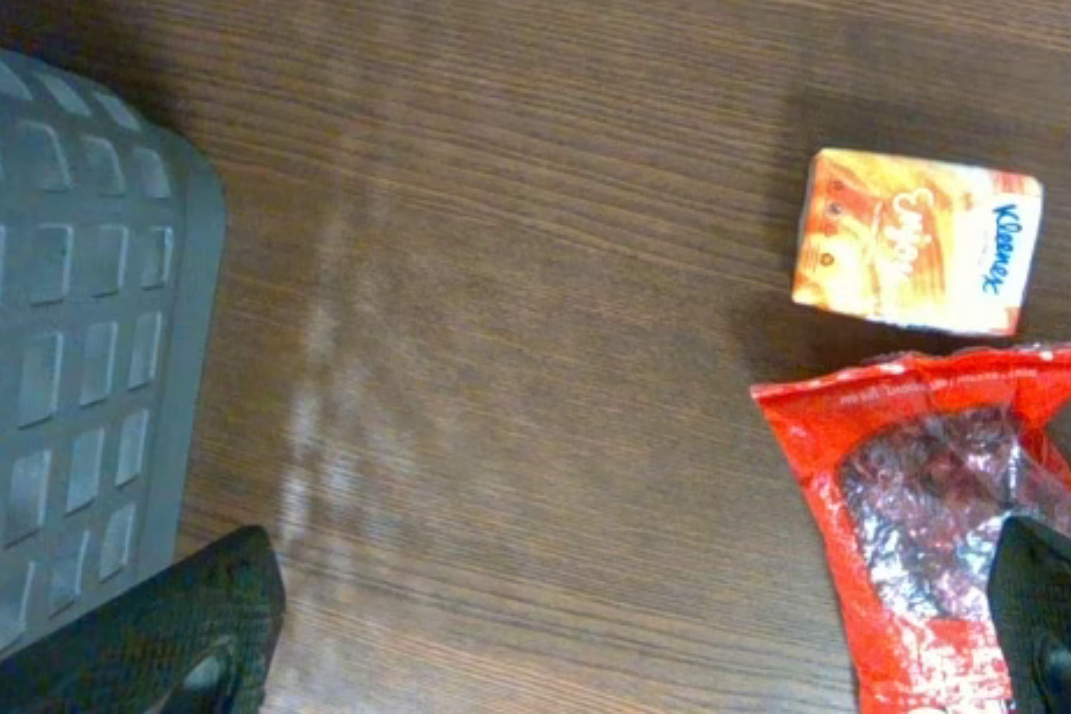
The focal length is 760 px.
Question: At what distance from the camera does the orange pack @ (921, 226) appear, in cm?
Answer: 24.9 cm.

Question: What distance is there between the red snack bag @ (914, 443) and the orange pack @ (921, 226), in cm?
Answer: 7.1 cm.

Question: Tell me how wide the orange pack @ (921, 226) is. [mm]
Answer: 74 mm.

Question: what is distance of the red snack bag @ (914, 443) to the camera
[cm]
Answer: 24.8 cm.

